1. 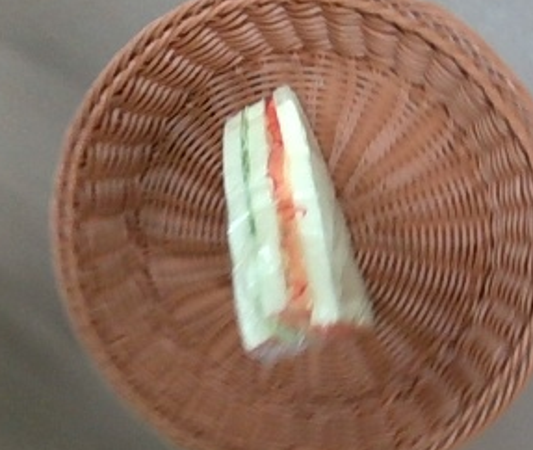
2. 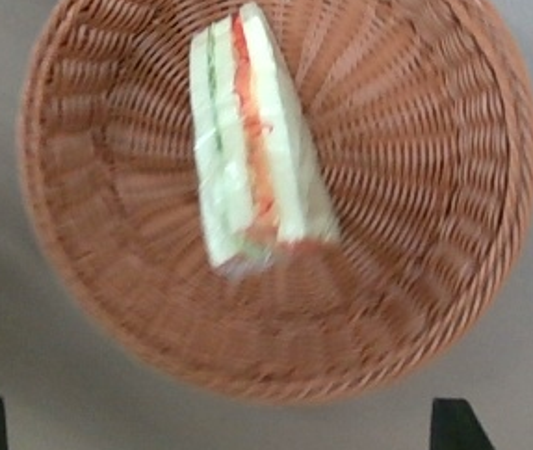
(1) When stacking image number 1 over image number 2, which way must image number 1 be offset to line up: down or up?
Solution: up
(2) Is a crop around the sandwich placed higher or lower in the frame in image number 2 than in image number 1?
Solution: higher
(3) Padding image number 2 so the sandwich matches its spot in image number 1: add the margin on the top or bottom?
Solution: top
